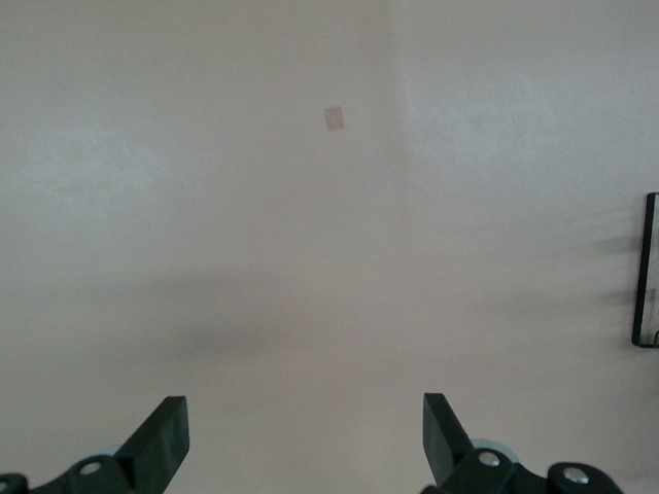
depth of pixel column 250, row 360 ... 0.596 metres
pixel column 396, row 349 distance from lens ... 0.592 metres
depth at pixel column 503, row 50 ... 0.533 metres
estimated depth of pixel column 616, row 19 ... 0.526 metres
pixel column 224, row 55 depth ... 0.537 metres
